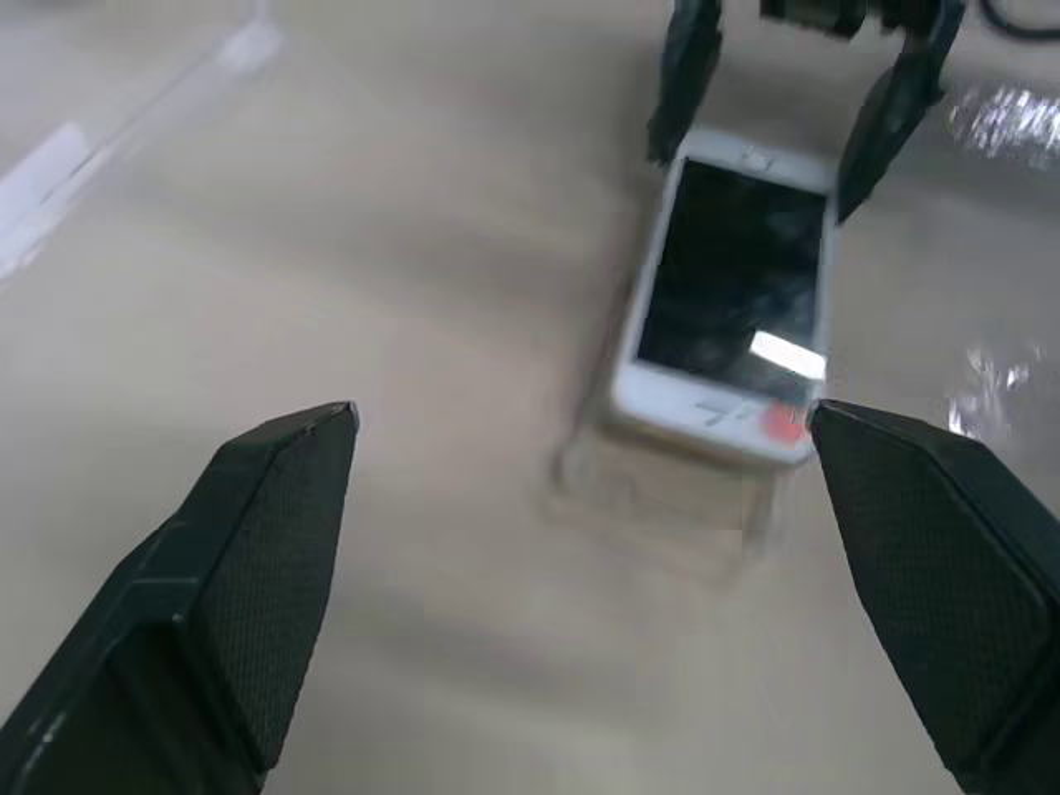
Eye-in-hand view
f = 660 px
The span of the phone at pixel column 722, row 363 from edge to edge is 5.8cm.
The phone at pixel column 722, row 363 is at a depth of 18.7cm.
